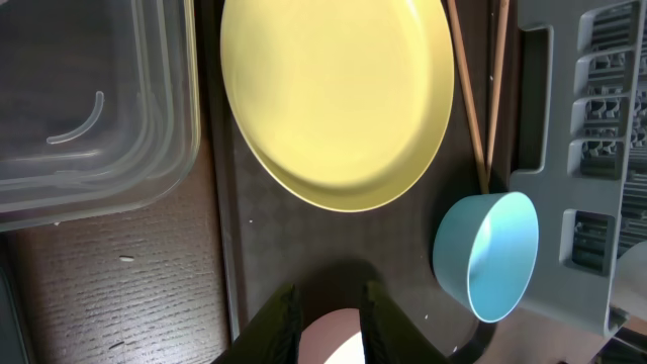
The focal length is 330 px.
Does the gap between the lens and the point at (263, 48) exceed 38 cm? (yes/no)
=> no
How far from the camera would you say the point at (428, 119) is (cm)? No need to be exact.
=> roughly 26 cm
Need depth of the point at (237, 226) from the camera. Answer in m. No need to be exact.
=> roughly 0.20 m
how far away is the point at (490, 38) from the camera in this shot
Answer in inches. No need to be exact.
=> roughly 13 in
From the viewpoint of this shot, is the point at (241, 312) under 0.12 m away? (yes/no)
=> no
